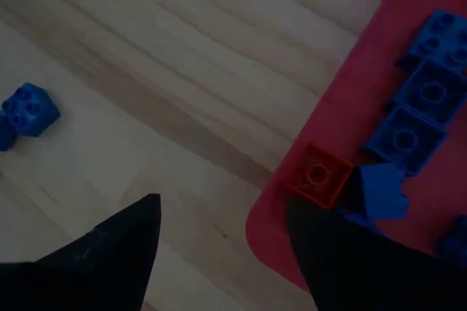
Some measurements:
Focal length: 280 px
[request] Where would you grab the red tray near <348, 115>, its right or left side, to pull it in toward the middle of the image?
[reply] Left
[request] If you covered the half of the photo that doesn't show the small blue four-stud plastic brick near <30, 109>, which half would stay visible, left or right?
[reply] Left
